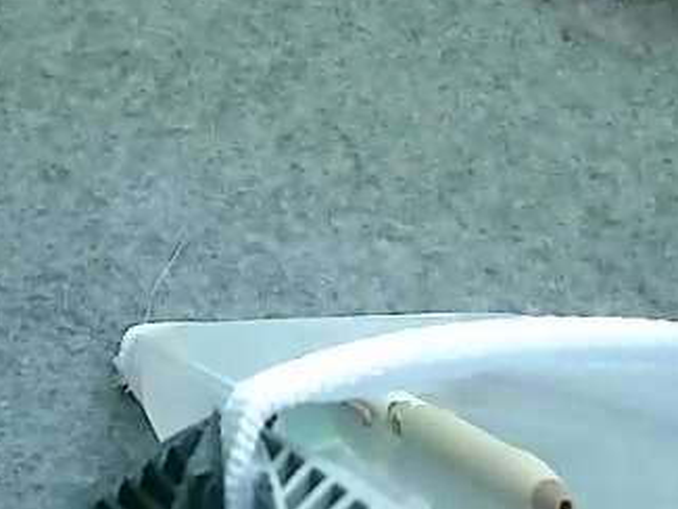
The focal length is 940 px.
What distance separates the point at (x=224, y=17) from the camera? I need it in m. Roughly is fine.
0.42 metres.
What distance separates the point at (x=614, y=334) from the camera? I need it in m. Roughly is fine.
0.14 metres.
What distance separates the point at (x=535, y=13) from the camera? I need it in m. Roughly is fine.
0.46 metres.
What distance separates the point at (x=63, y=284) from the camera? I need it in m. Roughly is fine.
0.35 metres.
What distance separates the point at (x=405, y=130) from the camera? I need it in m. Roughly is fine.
0.41 metres.
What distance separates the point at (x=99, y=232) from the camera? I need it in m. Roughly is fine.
0.36 metres.
